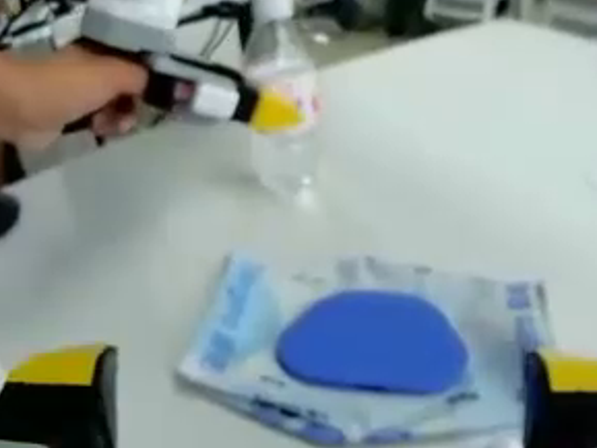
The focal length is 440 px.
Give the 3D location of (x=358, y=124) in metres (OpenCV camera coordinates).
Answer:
(0.070, -0.116, 0.500)

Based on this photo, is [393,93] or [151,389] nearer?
[151,389]

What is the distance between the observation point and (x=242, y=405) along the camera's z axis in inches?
9.00

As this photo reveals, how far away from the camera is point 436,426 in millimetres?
203

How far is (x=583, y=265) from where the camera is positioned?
28.2 centimetres

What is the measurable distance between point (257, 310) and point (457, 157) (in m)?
0.266

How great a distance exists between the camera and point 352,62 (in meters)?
0.685

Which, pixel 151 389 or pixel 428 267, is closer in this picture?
pixel 151 389

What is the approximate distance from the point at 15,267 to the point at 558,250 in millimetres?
464

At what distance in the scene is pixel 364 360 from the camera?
241mm

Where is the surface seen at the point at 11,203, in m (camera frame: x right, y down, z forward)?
(-0.307, -0.011, 0.395)

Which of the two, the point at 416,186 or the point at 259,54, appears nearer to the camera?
the point at 259,54

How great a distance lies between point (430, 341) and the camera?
0.799 ft

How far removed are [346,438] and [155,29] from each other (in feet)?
0.879

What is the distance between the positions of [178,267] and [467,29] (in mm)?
813

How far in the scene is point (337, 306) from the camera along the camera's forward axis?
0.275 meters

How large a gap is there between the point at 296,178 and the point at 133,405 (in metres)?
0.229

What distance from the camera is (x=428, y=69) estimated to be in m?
0.638

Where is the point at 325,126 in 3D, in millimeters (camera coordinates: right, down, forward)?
(32, -114, 504)

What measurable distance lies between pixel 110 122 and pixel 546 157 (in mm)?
416

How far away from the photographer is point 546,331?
22.1 cm

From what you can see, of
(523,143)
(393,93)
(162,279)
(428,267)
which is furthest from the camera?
(393,93)

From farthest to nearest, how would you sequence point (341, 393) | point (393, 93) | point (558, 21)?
1. point (558, 21)
2. point (393, 93)
3. point (341, 393)
